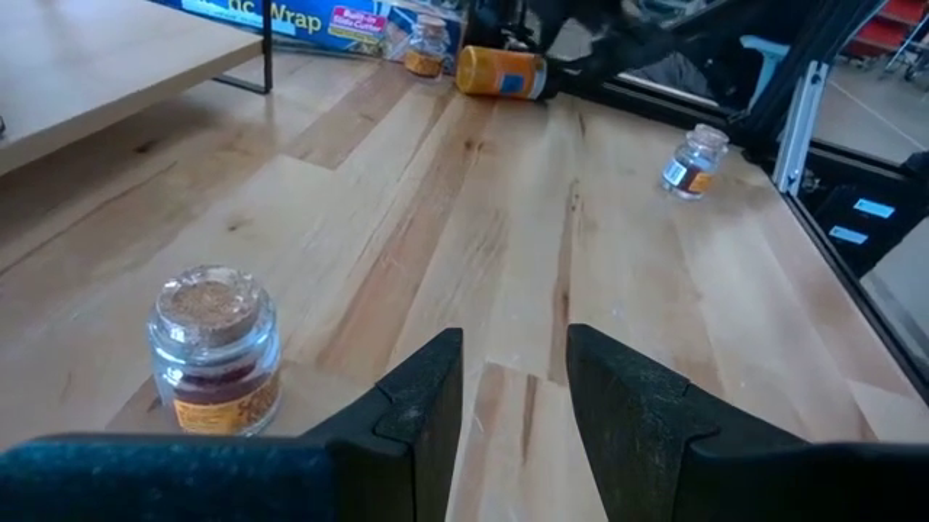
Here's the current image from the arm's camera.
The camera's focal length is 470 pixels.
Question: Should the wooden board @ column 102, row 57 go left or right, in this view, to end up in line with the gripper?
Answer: right

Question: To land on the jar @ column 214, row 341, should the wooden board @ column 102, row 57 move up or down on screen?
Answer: down

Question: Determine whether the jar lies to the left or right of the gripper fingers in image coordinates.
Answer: left

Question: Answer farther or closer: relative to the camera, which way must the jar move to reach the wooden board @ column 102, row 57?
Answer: farther

